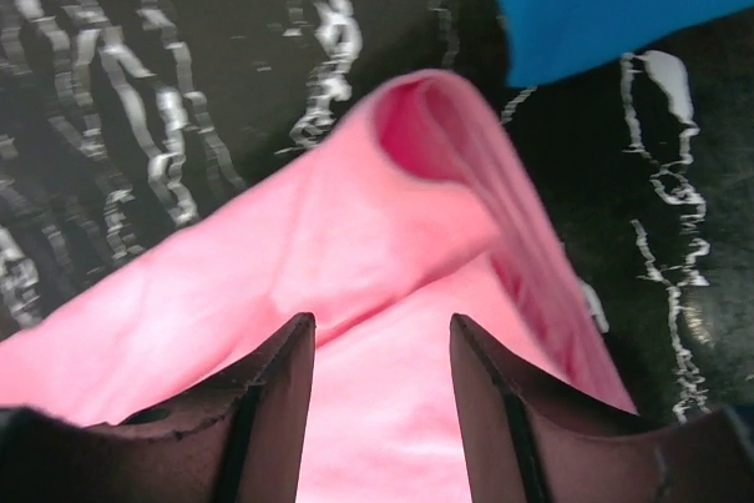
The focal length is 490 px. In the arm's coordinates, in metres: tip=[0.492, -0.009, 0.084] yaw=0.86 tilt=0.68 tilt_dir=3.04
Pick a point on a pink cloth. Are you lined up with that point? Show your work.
Pink cloth: pixel (410, 222)
Where the gripper would land if lowered straight down: (449, 258)
Offset right in the image ≈ -0.018 m
Offset up in the image ≈ 0.013 m
Image right, in the arm's axes = (cos(yaw), sin(yaw)) = (cos(0.86), sin(0.86)) = (0.652, 0.758)
Image up, in the arm's axes = (-sin(yaw), cos(yaw)) = (-0.758, 0.652)
Move = offset right · image right + offset up · image up = -0.018 · (0.652, 0.758) + 0.013 · (-0.758, 0.652) = (-0.022, -0.005) m
New position = tip + move = (0.492, -0.009) + (-0.022, -0.005) = (0.470, -0.014) m
Length of the move = √((-0.022)² + (-0.005)²) = 0.023 m
Lined up (within 0.02 m)? 0.023 ≥ 0.02, so no
